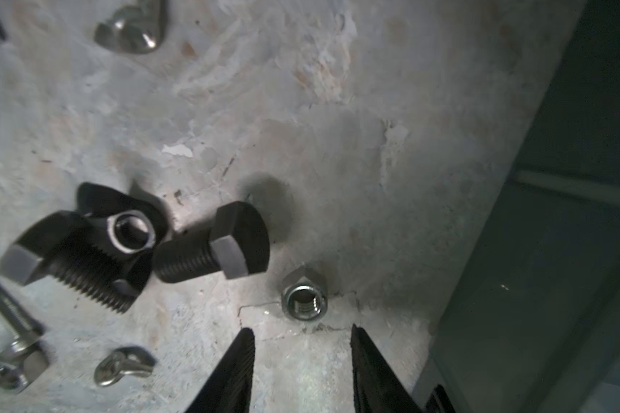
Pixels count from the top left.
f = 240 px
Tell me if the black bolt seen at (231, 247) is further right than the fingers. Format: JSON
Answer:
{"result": false}
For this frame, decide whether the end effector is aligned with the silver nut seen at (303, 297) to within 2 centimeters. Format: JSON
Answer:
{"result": true}
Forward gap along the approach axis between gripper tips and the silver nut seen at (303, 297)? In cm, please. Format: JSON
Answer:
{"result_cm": 1.4}
